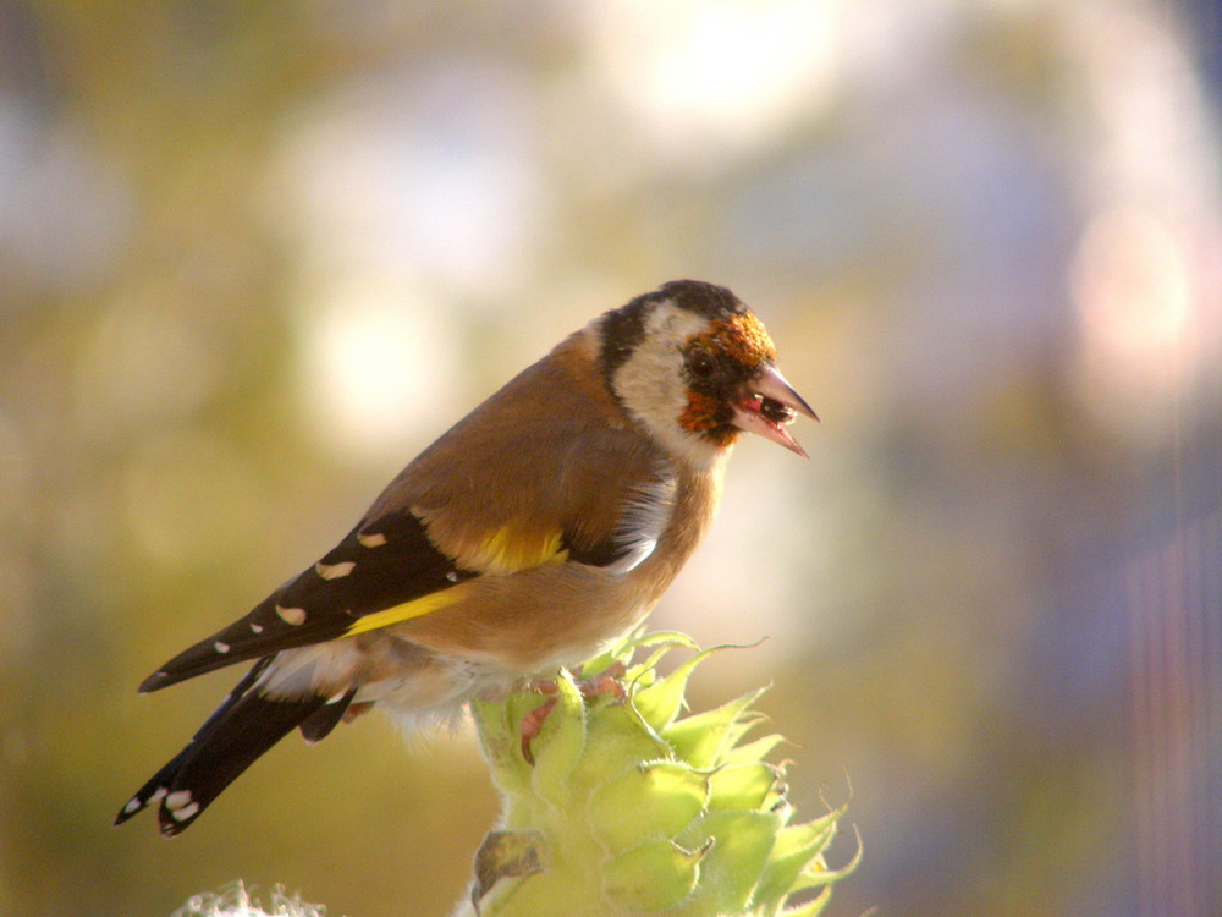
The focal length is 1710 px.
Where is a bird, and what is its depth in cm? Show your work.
Location: (501, 539)
Endpoints: (120, 818), (770, 339)
Span in the image = sqrt((770 - 120)^2 + (818 - 339)^2) = 807 px
True span ≈ 11.5 cm
Depth = focal length * true span / span in the image = 1710 * 11.5 / 807 = 24.4 cm
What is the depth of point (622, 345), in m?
0.271
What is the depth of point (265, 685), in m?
0.227
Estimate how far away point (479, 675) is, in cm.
23.7
